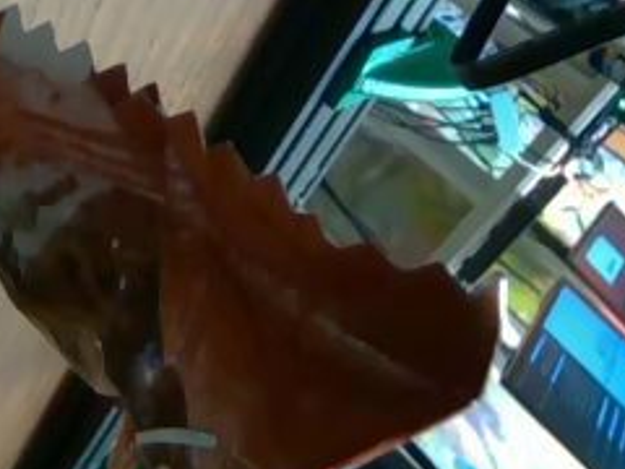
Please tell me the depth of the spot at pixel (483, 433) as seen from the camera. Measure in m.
1.636m
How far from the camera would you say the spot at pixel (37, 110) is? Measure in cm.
8.5cm
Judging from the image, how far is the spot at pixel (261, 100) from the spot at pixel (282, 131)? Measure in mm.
11mm
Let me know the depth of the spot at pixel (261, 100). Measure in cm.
22.9cm
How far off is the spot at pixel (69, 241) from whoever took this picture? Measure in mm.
85mm
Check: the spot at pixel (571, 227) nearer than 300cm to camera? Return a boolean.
true
